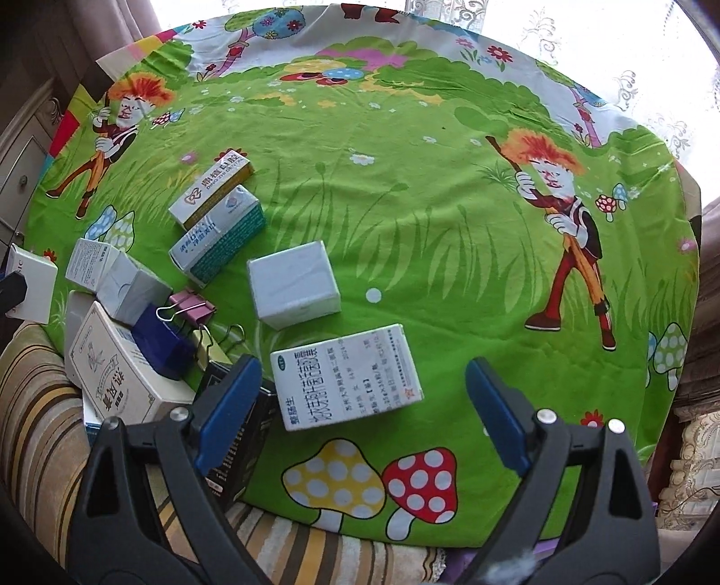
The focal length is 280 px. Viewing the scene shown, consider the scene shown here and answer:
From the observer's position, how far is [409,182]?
0.717 feet

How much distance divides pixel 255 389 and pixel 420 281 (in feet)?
0.413

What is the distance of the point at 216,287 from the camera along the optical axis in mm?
179

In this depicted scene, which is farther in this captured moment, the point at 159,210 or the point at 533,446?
the point at 159,210

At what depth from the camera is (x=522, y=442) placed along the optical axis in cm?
6.1

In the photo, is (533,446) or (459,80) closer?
(533,446)

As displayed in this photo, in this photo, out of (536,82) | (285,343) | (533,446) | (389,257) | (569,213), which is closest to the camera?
(533,446)

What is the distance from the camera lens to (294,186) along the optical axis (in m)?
0.213

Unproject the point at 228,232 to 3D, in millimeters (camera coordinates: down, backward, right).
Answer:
(-31, -165, -89)

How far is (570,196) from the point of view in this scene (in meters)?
0.230

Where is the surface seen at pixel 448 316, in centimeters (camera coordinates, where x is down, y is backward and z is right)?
(2.4, -17.7, 5.6)

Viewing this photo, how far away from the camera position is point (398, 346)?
0.426 feet

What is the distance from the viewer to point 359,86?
28.2cm

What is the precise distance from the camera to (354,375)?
0.124 meters

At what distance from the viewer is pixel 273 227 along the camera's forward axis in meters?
0.198

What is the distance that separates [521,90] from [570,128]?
93mm

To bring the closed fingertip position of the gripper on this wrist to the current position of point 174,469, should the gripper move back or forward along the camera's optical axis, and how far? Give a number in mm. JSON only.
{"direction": "back", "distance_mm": 85}

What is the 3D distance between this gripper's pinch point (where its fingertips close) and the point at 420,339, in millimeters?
54

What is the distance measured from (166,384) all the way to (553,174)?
39.2 cm

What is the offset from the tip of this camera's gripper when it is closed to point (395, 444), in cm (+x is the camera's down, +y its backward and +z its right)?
(6.4, -1.7, 1.8)

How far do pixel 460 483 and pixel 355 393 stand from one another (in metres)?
0.104

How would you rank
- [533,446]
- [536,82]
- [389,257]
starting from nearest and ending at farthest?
[533,446] < [389,257] < [536,82]

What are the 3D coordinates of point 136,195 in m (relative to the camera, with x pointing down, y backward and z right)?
(-0.090, -0.211, -0.244)

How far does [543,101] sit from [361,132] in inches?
11.90

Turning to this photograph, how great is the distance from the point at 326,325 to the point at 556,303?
0.585 feet

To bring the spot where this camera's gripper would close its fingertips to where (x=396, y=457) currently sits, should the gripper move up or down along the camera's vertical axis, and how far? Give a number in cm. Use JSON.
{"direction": "down", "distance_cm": 7.2}

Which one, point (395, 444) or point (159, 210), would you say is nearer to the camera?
point (395, 444)
